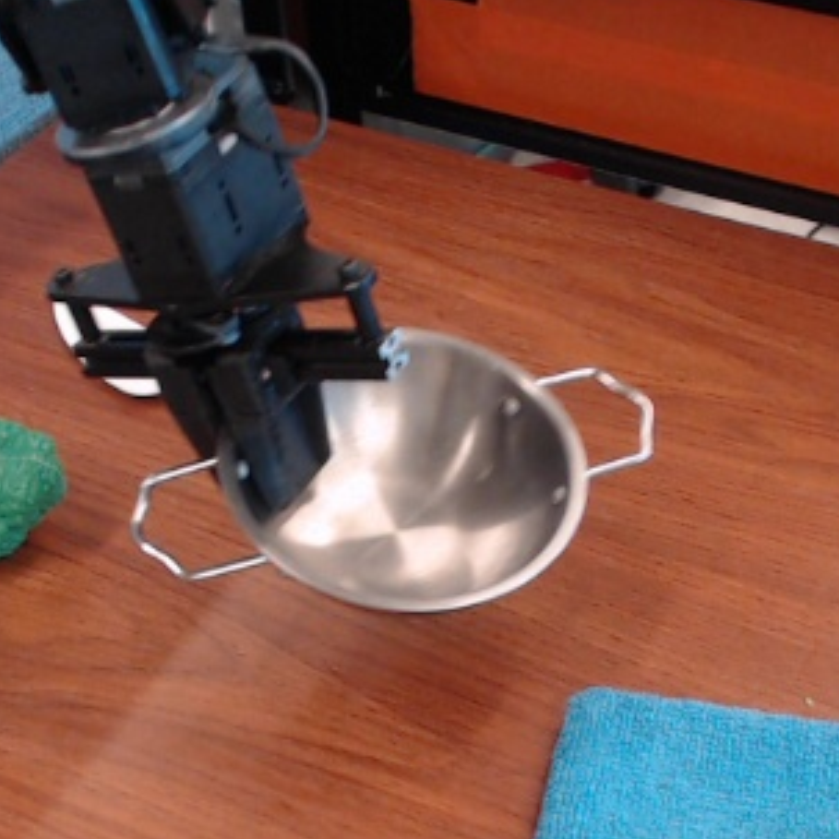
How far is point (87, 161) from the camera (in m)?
0.394
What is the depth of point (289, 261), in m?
0.428
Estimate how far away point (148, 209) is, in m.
0.408
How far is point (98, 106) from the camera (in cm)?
39.2
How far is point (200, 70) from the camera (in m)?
0.424
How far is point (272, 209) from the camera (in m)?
0.432
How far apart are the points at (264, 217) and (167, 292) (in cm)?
3.1
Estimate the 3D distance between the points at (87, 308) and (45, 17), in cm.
9.3
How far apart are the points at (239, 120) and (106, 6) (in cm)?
4.8
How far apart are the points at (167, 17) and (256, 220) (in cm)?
5.4
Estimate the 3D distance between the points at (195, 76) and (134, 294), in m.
0.058
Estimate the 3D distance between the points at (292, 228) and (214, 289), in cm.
3.5
